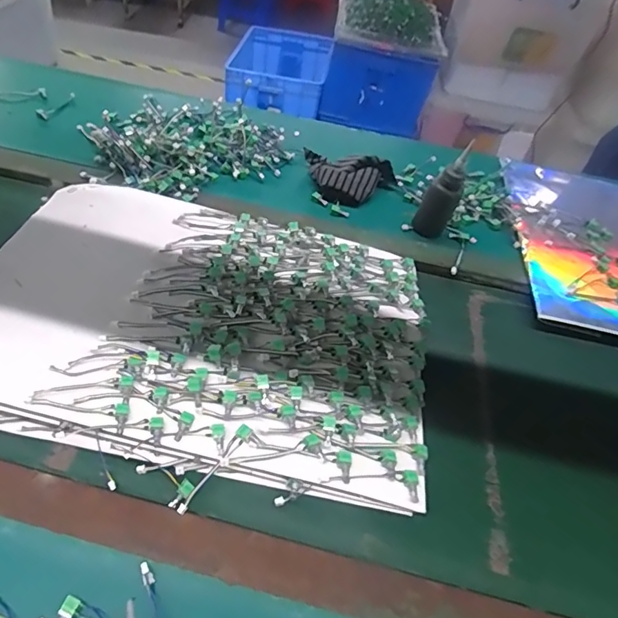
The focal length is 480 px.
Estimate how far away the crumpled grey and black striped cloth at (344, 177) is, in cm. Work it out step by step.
Edge pixels: (310, 175), (396, 184)
Real size ≈ 13.9 cm
Apparent size = √((396 − 310)² + (184 − 175)²) = 86 px
Distance = focal length × real size ÷ apparent size = 480 × 13.9 ÷ 86 = 77.6 cm
